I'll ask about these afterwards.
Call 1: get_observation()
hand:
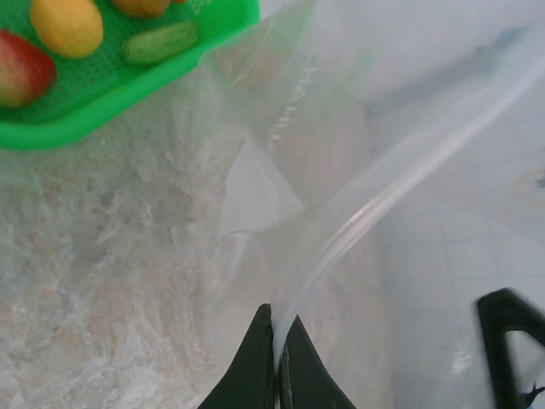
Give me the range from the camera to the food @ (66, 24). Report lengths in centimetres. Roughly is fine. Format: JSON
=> {"value_cm": 29}
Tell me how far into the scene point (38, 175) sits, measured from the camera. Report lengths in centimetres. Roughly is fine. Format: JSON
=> {"value_cm": 29}
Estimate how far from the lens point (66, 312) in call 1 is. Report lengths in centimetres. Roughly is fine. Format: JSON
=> {"value_cm": 29}
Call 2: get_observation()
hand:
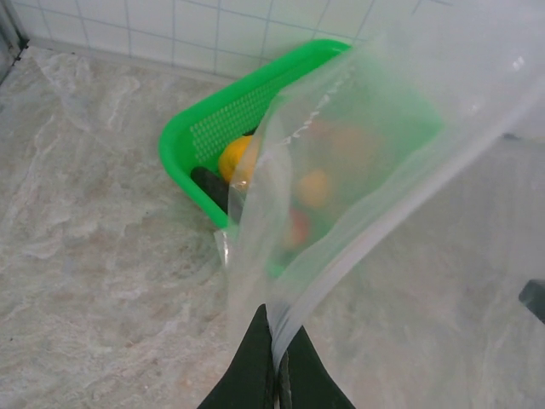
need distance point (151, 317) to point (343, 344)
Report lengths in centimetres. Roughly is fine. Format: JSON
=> {"value_cm": 24}
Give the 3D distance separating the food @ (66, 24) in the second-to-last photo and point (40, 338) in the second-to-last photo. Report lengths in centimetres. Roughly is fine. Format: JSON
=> {"value_cm": 27}
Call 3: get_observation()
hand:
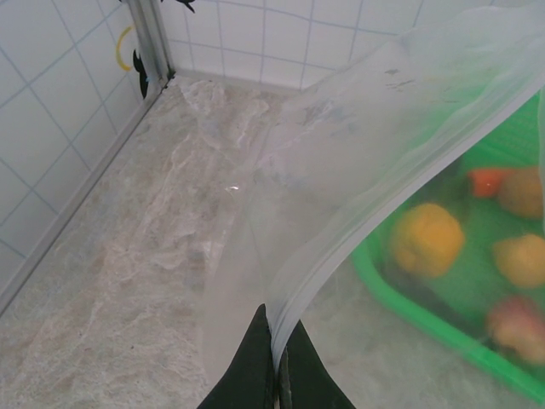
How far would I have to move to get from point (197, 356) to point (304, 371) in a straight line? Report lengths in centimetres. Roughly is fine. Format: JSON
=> {"value_cm": 32}
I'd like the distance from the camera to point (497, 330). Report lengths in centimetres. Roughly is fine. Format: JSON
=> {"value_cm": 33}
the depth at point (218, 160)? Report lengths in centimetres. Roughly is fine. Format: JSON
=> {"value_cm": 48}
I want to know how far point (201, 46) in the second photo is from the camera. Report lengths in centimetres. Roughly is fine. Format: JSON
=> {"value_cm": 57}
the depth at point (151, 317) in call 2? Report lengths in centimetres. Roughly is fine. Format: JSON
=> {"value_cm": 39}
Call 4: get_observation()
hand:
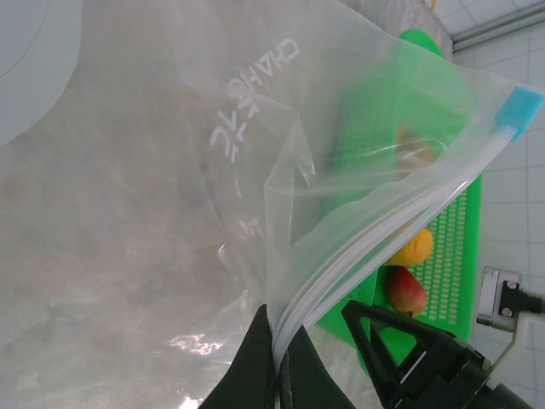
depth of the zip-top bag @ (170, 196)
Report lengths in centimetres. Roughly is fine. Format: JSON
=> {"value_cm": 27}
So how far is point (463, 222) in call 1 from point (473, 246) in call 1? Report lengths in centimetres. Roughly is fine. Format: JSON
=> {"value_cm": 5}
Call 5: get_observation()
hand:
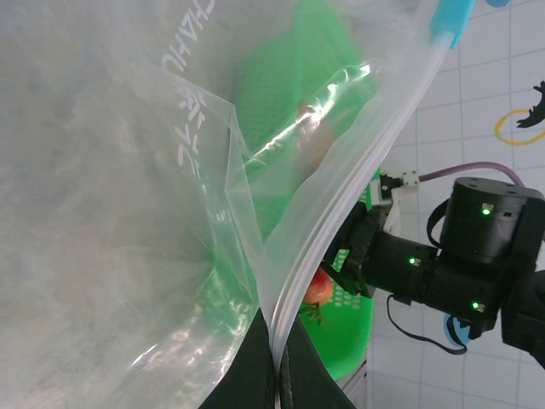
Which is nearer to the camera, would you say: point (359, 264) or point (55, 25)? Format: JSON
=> {"value": "point (55, 25)"}
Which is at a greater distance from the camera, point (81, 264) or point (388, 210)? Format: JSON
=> {"value": "point (388, 210)"}
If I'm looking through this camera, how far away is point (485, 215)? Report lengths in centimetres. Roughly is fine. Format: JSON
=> {"value_cm": 26}
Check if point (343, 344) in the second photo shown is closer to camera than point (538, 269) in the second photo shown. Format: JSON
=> {"value": true}
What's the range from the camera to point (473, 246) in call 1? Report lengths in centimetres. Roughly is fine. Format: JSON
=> {"value_cm": 67}
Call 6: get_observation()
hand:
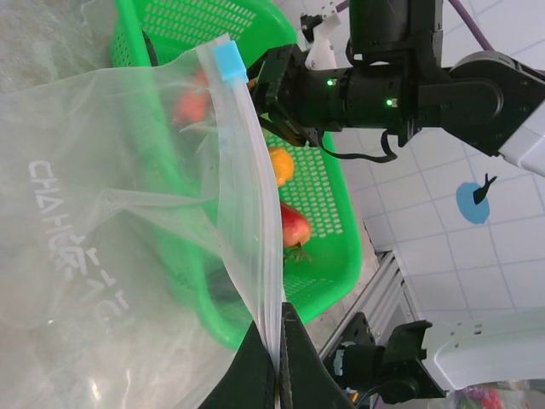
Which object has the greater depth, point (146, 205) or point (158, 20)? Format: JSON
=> {"value": "point (158, 20)"}
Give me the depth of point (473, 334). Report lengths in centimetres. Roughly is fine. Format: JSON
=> {"value_cm": 36}
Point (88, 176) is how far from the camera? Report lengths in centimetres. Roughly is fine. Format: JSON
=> {"value_cm": 30}
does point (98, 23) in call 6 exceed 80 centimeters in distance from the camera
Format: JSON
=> {"value": false}
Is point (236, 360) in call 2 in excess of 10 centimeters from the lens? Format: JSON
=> {"value": false}
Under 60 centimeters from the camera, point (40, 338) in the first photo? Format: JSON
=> {"value": true}
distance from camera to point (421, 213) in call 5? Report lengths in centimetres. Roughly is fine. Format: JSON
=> {"value_cm": 69}
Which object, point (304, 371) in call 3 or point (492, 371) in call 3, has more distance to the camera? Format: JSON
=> {"value": "point (492, 371) in call 3"}
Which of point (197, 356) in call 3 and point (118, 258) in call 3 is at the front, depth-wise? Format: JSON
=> {"value": "point (197, 356) in call 3"}
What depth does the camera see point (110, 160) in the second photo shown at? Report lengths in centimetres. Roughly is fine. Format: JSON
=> {"value_cm": 47}
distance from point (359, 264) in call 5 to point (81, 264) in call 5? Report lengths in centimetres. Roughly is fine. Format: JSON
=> {"value_cm": 23}
